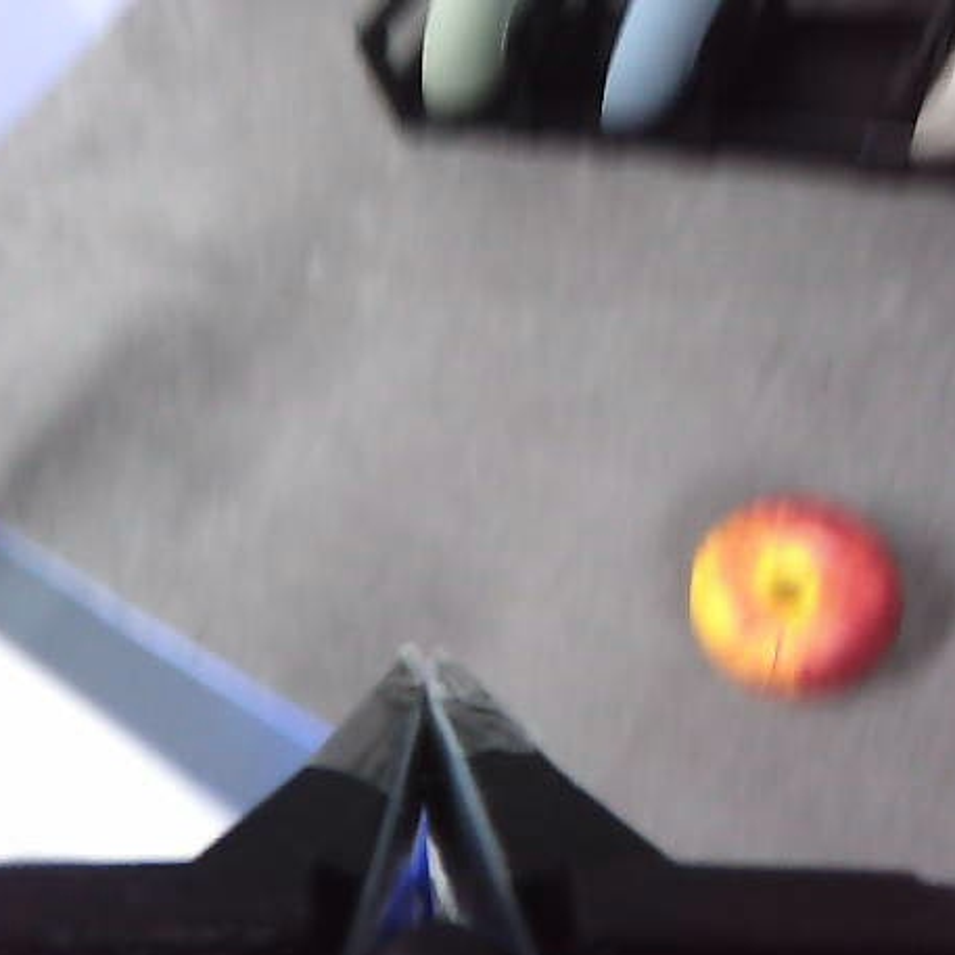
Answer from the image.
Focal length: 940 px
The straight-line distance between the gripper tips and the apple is 23 cm.
